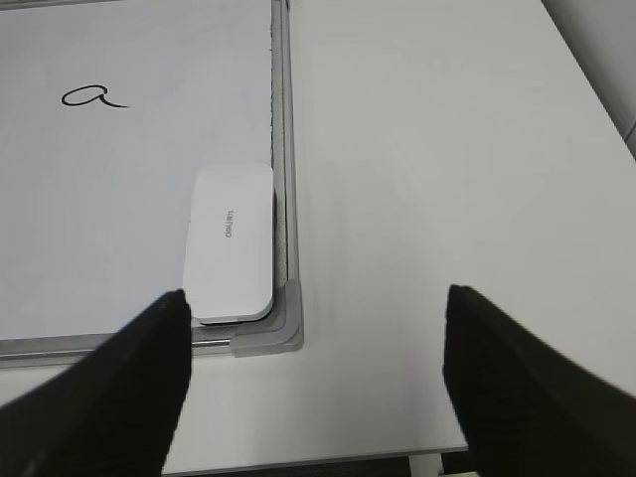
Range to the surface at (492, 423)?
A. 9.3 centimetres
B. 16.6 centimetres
A
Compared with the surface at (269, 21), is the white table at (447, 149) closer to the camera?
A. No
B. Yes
B
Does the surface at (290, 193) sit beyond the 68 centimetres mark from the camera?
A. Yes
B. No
B
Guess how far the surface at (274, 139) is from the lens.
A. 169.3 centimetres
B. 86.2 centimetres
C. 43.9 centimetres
C
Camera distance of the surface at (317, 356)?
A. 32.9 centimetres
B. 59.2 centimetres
A
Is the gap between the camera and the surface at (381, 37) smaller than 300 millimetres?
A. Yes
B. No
B
